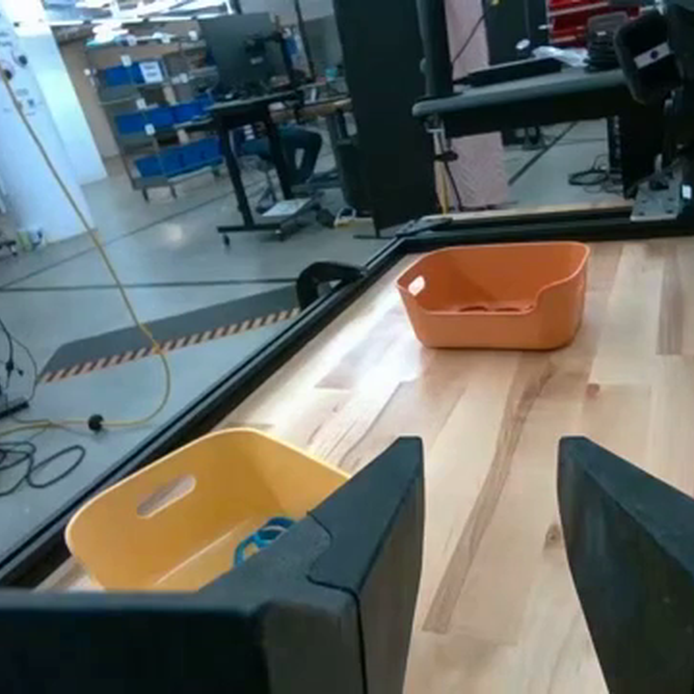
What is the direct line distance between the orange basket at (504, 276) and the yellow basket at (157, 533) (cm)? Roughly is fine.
Just about 37 centimetres.
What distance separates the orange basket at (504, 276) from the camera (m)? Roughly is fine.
Roughly 0.58 metres from the viewpoint.
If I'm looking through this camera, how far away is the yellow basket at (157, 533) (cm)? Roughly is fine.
Maybe 33 centimetres.
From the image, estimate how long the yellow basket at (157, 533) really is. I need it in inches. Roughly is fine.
It's 4 inches long.
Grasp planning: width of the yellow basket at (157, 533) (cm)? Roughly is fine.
Probably around 6 centimetres.
